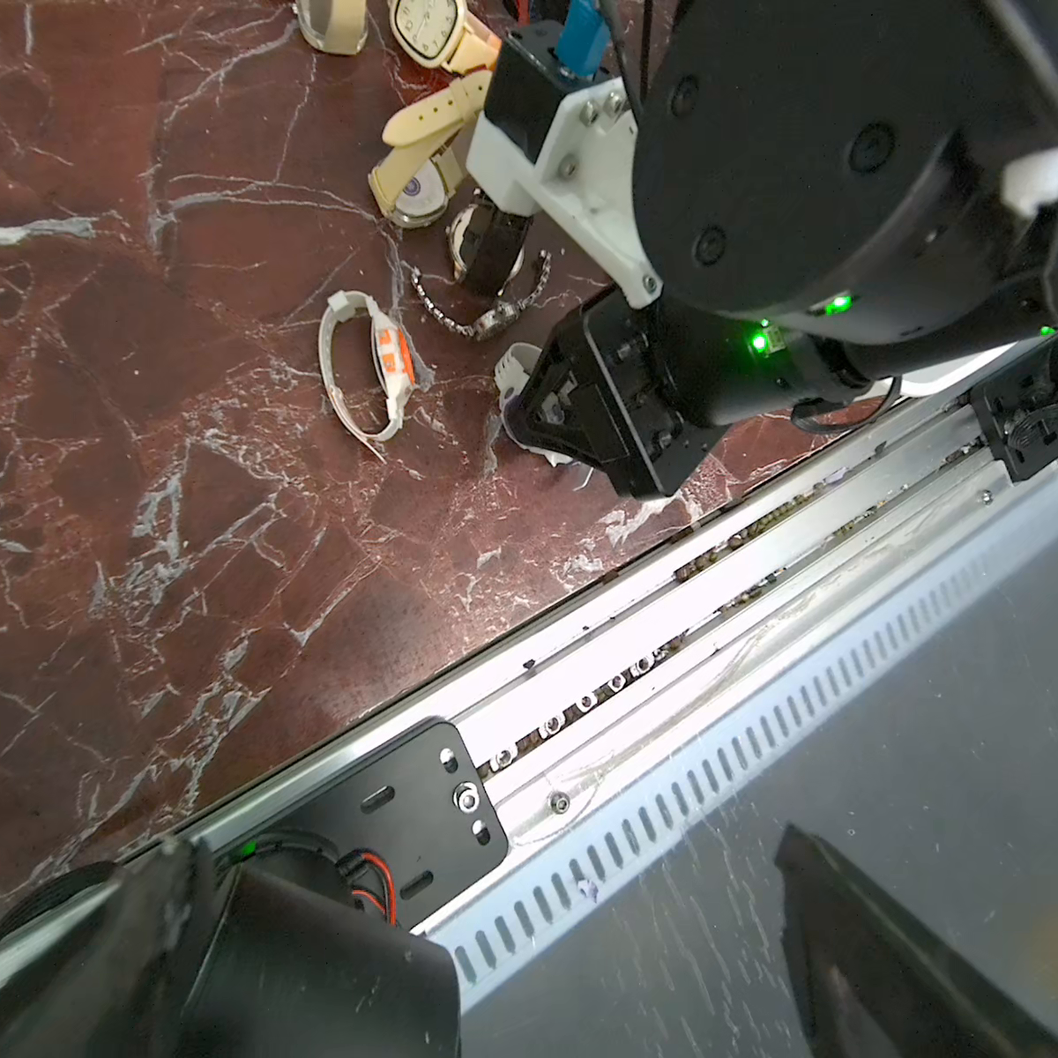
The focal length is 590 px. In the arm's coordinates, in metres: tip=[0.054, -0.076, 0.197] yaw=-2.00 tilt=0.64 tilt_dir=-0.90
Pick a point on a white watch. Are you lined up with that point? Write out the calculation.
White watch: at (450, 41)
Spot straight below the gripper: (362, 680)
Gap right in the picture ≈ 0.032 m
Gap up in the picture ≈ 0.281 m
Picture right, in the arm's axes = (cos(yaw), sin(yaw)) = (cos(-2.00), sin(-2.00)) = (-0.416, -0.909)
Picture up, in the arm's axes = (-sin(yaw), cos(yaw)) = (0.909, -0.416)
Move = gap right * picture right + gap up * picture up = 0.032 * (-0.416, -0.909) + 0.281 * (0.909, -0.416) = (0.242, -0.146) m
New position = tip + move = (0.054, -0.076) + (0.242, -0.146) = (0.296, -0.222) m
Length of the move = sqrt(0.242^2 + (-0.146)^2) = 0.283 m
Lined up (within 0.02 m)? 0.283 >= 0.02, so no
